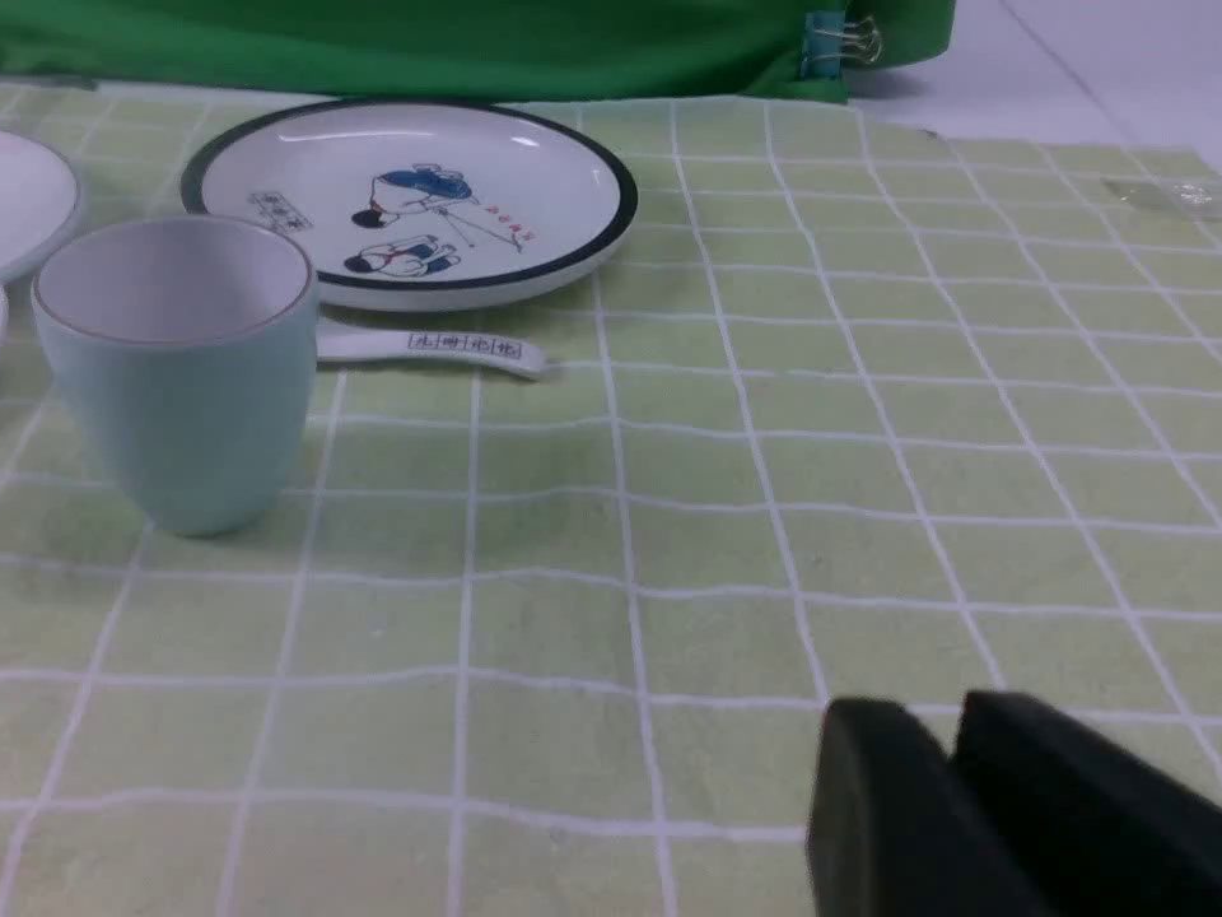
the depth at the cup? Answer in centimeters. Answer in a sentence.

Its depth is about 28.4 centimetres.

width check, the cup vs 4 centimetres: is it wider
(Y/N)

Y

